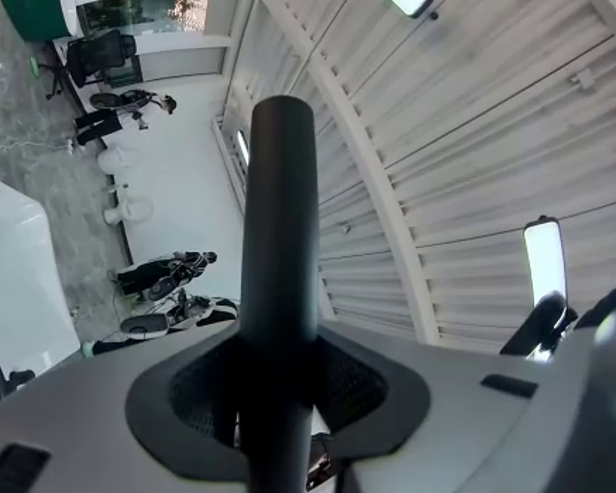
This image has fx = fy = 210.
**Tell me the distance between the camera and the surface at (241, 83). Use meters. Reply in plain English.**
Around 2.96 metres.

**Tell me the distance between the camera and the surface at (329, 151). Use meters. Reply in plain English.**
Around 2.18 metres.

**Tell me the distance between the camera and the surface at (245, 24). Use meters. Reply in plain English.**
Around 1.98 metres.

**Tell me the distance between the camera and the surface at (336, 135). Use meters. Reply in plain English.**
Around 2.00 metres.

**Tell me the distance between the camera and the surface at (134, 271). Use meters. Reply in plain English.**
Around 2.53 metres.

